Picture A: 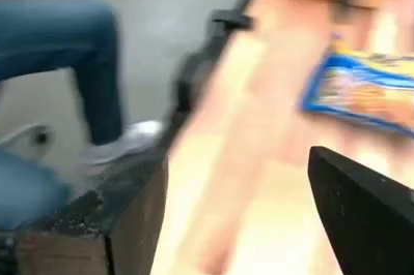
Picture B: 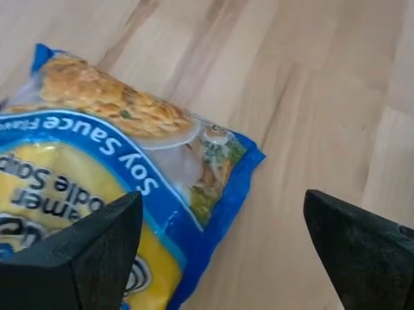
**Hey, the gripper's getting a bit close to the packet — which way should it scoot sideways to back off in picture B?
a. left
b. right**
b. right

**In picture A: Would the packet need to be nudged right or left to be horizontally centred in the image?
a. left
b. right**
a. left

